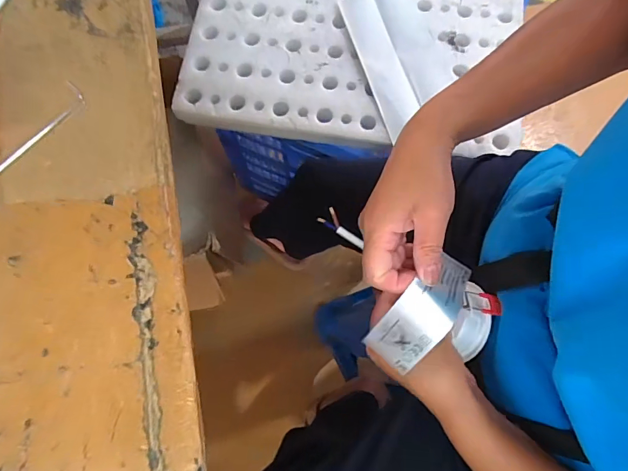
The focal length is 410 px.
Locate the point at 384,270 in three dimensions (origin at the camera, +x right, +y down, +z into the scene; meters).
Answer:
(0.050, 0.025, 0.287)

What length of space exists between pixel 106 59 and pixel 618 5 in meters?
0.353

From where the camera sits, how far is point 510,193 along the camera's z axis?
1.337 feet

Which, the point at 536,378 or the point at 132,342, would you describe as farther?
the point at 536,378

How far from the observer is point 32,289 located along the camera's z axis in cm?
23.6

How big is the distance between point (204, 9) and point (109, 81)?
1.652 feet

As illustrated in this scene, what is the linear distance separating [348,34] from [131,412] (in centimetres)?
65.4

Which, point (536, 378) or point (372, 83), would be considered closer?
point (536, 378)

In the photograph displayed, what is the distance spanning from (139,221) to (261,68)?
1.610 ft

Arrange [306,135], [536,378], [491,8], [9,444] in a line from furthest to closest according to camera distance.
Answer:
1. [491,8]
2. [306,135]
3. [536,378]
4. [9,444]

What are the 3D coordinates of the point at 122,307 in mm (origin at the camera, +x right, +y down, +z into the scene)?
(-108, 40, 232)

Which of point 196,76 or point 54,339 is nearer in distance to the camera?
point 54,339

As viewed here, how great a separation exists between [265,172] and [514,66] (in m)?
0.651

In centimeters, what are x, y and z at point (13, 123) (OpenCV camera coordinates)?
(-19.1, -7.1, 26.1)

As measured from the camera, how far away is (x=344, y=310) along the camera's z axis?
2.658ft

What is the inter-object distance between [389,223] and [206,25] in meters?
0.561

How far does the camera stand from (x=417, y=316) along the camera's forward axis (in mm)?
295

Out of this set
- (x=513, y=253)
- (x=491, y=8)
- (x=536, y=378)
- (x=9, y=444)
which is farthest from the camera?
(x=491, y=8)

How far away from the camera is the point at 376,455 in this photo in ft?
1.264

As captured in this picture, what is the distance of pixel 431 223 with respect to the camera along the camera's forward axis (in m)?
0.281

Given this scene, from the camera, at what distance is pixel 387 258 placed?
0.939 feet

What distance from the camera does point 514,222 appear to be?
0.347 meters

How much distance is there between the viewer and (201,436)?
213 mm
